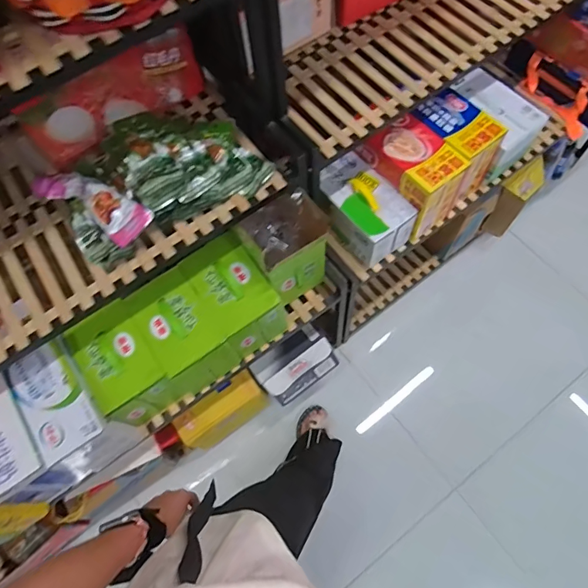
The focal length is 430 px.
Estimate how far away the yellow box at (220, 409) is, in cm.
126.3
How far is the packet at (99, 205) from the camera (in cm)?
76.8
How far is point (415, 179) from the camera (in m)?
0.995
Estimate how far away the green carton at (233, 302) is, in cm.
98.2
